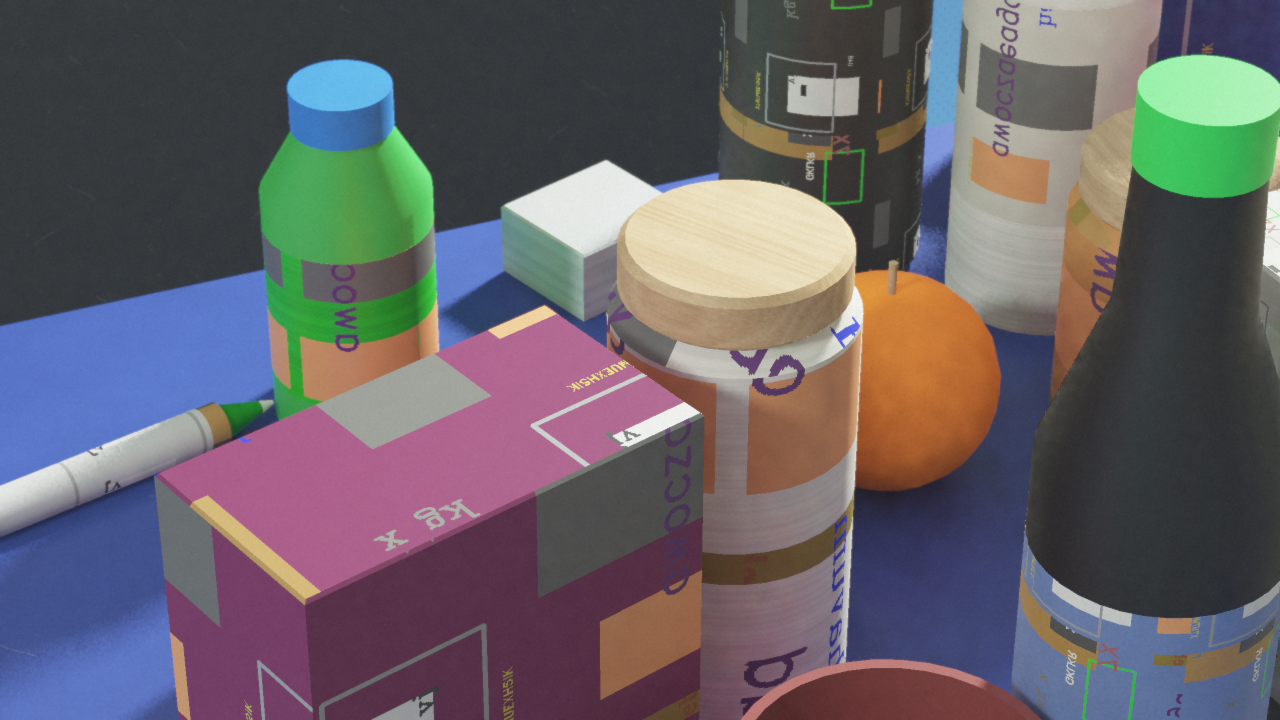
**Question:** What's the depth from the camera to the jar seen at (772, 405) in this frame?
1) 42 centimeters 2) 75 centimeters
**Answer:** 2) 75 centimeters

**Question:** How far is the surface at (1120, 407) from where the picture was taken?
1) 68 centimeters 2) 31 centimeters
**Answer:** 1) 68 centimeters

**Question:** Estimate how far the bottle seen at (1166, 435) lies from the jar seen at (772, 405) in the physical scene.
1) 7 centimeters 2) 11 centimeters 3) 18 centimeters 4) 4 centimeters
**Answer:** 2) 11 centimeters

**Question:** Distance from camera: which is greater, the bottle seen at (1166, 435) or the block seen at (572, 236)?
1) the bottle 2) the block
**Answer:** 2) the block

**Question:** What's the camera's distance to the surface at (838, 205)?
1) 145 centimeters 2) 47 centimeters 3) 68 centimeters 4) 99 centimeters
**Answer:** 4) 99 centimeters

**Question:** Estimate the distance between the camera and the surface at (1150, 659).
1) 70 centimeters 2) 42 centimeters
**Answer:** 1) 70 centimeters

